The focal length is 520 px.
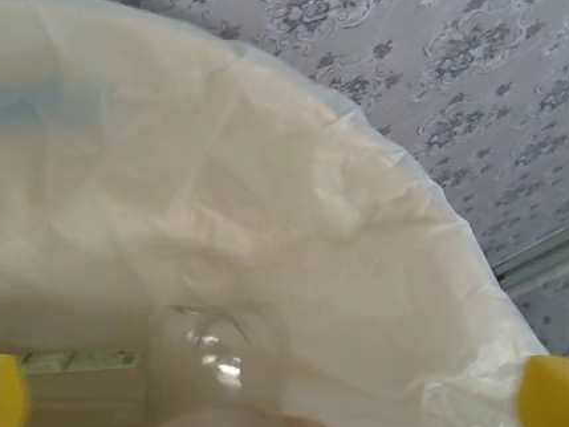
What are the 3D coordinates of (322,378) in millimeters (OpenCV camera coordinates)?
(16, 71, 229)

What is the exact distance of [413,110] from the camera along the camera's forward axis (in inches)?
14.25

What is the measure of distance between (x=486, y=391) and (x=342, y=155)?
9.6 centimetres

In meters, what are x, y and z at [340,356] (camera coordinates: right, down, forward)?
(0.023, 0.060, 0.223)

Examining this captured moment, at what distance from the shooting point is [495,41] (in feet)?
1.037

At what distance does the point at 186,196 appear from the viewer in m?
0.234

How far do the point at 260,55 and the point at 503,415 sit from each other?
14.8cm

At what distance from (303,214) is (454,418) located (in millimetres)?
94

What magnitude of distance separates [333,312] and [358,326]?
0.55 inches

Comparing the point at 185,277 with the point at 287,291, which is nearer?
the point at 287,291

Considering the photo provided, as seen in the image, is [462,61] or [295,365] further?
[462,61]

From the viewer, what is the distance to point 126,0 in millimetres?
229

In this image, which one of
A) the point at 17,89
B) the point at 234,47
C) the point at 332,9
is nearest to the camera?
the point at 17,89

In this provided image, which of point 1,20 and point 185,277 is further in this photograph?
point 185,277

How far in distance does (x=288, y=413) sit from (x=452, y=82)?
232mm

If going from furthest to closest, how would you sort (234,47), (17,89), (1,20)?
1. (234,47)
2. (17,89)
3. (1,20)

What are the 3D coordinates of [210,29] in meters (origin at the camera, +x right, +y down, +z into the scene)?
(-0.037, -0.092, 0.256)

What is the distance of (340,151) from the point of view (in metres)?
0.199

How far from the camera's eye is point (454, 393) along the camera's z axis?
0.185 m

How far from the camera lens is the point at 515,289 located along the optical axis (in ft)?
2.500

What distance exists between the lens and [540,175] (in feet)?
1.677

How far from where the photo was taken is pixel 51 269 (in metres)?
0.258

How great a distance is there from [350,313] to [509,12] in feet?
0.661
